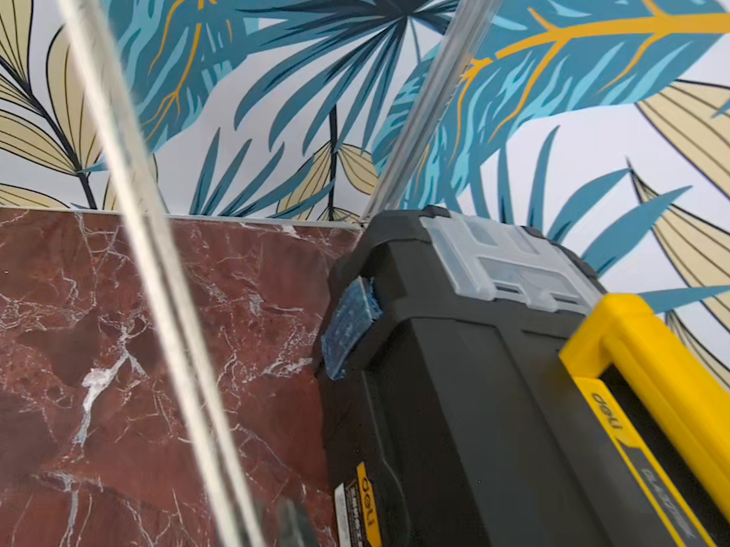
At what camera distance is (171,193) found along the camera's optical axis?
1.823 feet

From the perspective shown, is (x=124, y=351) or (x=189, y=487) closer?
(x=189, y=487)

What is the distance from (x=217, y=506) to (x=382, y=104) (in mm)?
525

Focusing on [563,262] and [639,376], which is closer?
[639,376]

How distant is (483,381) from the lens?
24.6 centimetres

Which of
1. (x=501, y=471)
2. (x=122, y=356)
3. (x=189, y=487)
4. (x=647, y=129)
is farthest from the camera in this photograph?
(x=647, y=129)

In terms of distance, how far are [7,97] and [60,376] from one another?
30.9cm

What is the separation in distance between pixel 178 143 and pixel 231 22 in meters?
0.151

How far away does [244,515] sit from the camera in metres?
0.304

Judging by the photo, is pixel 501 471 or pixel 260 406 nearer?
pixel 501 471

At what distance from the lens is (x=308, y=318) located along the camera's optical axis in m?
0.478

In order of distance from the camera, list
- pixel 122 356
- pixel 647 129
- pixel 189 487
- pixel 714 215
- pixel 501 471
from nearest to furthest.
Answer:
pixel 501 471
pixel 189 487
pixel 122 356
pixel 714 215
pixel 647 129

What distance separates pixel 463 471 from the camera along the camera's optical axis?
213 millimetres

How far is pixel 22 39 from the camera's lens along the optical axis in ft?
1.205

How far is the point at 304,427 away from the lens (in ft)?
1.242

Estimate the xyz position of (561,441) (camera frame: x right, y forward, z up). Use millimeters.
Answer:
(92, 233, -77)

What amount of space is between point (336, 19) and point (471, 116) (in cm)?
21.4

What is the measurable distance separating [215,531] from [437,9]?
59.5 cm

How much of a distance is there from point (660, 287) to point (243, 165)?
475 millimetres

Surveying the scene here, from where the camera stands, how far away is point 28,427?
270 mm

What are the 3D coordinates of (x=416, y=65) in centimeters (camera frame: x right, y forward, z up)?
(6.2, 61.1, 26.4)

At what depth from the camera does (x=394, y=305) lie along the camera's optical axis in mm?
285

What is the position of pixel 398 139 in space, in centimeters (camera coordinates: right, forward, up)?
(4.3, 67.8, 19.1)
